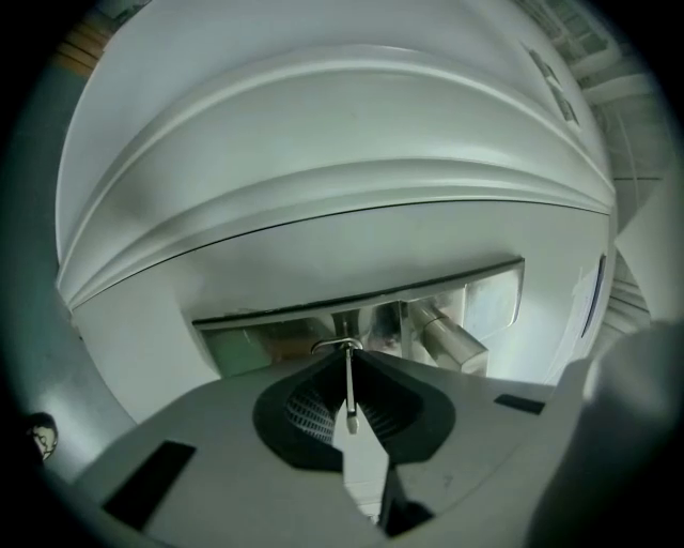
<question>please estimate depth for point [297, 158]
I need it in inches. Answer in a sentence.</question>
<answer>From the lens, point [297, 158] is about 3.3 in away.</answer>
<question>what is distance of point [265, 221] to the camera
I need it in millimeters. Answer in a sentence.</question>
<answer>The z-distance from the camera to point [265, 221] is 98 mm.</answer>
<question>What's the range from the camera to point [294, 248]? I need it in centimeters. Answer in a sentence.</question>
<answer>Measured from the camera, point [294, 248] is 10.3 cm away.</answer>
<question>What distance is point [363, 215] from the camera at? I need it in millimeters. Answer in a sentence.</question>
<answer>From the viewpoint of this photo, point [363, 215] is 102 mm away.</answer>
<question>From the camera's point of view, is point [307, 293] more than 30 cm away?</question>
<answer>nope</answer>
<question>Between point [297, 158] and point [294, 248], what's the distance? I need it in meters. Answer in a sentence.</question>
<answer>Point [297, 158] and point [294, 248] are 0.057 m apart.</answer>
